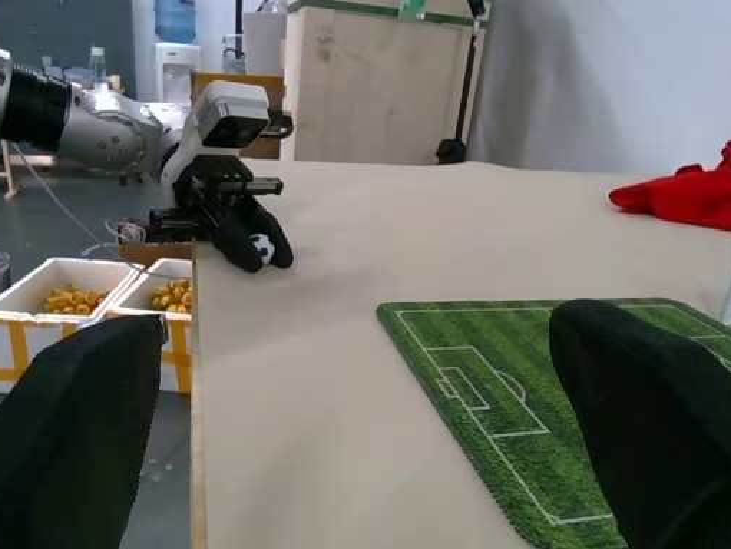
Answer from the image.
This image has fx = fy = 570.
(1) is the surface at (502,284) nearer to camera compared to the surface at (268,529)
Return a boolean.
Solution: false
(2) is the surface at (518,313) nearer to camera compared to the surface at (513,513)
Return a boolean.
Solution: false
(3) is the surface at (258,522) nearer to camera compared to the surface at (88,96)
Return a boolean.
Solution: true
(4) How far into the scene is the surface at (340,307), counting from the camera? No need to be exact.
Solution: Roughly 14 inches from the viewpoint.
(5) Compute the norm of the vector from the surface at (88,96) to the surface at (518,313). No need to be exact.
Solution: 14 inches
